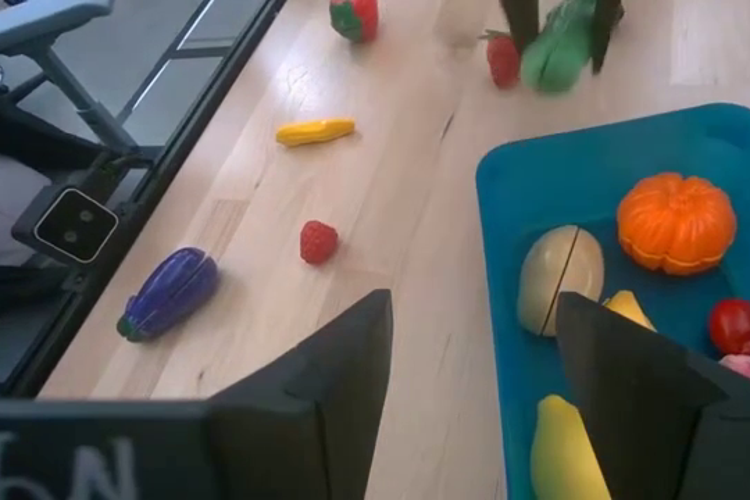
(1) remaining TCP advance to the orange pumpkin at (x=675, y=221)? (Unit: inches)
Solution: Roughly 4.2 in.
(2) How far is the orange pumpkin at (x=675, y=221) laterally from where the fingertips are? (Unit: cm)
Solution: Right by 10.3 cm.
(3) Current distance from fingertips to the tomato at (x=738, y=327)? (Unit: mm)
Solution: Roughly 159 mm.
